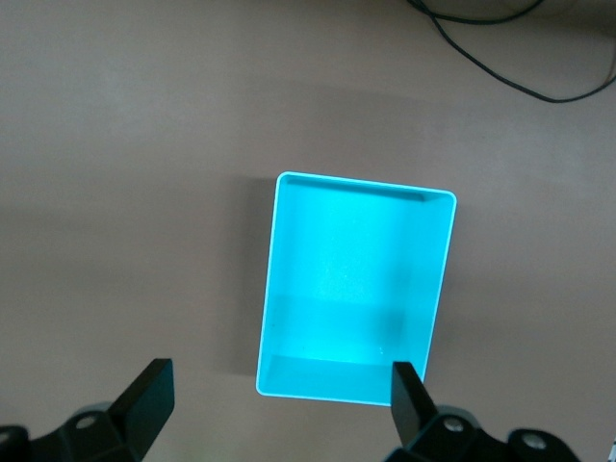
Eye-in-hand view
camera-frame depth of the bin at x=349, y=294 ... 618 millimetres
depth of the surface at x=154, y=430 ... 132 millimetres
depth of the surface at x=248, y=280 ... 609 millimetres
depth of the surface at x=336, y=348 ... 634 millimetres
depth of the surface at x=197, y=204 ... 585 millimetres
